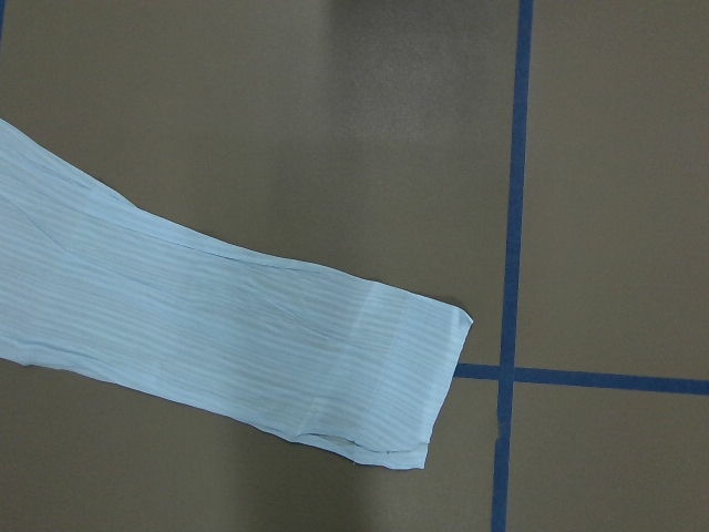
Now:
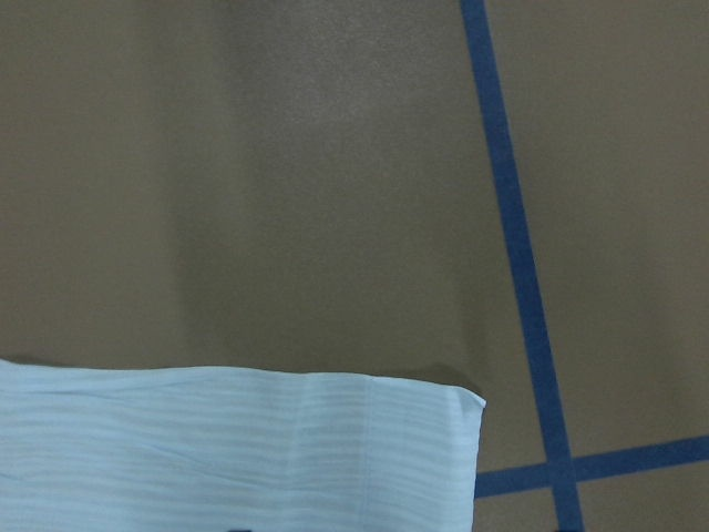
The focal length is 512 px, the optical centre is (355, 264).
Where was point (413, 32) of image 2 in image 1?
[483, 103]
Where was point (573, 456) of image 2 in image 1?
[515, 366]
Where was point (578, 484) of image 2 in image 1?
[514, 383]
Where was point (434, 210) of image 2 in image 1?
[470, 207]
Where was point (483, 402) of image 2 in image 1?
[472, 321]
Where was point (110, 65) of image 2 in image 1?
[301, 77]
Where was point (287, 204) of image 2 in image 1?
[386, 183]
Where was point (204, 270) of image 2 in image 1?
[328, 209]
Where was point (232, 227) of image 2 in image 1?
[350, 188]
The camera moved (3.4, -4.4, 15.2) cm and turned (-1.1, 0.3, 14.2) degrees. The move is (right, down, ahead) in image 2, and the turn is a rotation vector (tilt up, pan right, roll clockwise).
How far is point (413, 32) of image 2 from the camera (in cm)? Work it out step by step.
In image 1: (483, 103)
Lens distortion: small
Corrected for the turn = (483, 103) rotated by (1.1, -0.3, -14.2) degrees = (436, 66)
Shift in y = 66 - 32 = 34 px
Pixels from centre = 66 - 264 = -198 px
Depth = (focal length * move down - pixels from centre * move ahead) / shift = (512 * (-4.4) - (-198) * 15.2) / 34 = (-2252.8 - (-3009.6)) / 34 = 756.8 / 34 = 22.3 cm
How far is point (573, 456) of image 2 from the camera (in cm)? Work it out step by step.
In image 1: (515, 366)
Lens distortion: small
Corrected for the turn = (515, 366) rotated by (1.1, -0.3, -14.2) degrees = (530, 314)
Shift in y = 314 - 456 = -142 px
Pixels from centre = 314 - 264 = 50 px
Depth = (focal length * move down - pixels from centre * move ahead) / shift = (512 * (-4.4) - 50 * 15.2) / (-142) = (-2252.8 - 760) / (-142) = -3012.8 / (-142) = 21.2 cm
